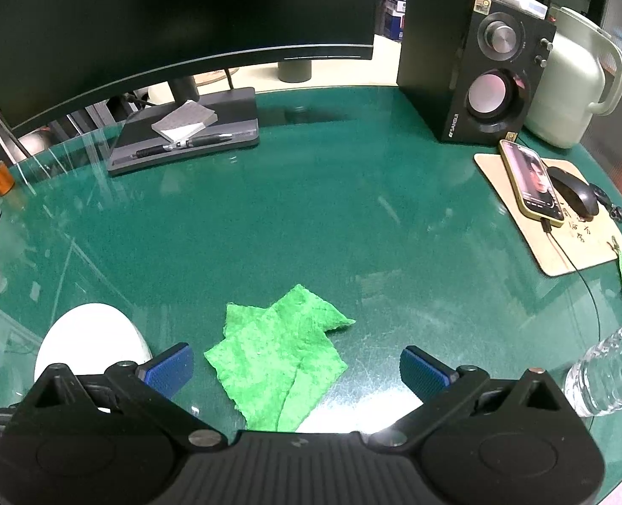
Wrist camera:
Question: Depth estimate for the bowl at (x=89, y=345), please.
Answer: 19.0 cm

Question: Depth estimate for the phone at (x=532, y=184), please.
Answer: 34.2 cm

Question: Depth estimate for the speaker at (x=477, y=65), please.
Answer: 30.2 cm

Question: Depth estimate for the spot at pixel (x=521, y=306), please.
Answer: 26.1 cm

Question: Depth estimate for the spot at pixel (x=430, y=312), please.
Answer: 26.0 cm

